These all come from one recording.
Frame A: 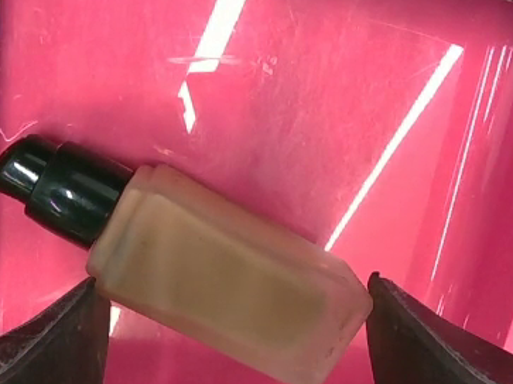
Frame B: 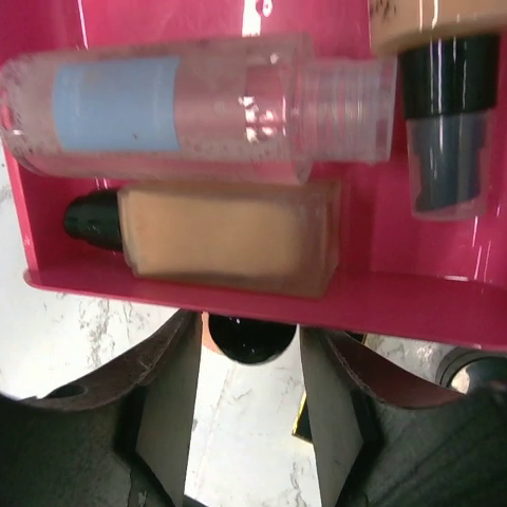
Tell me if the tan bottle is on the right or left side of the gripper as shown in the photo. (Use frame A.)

left

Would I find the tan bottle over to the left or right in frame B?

right

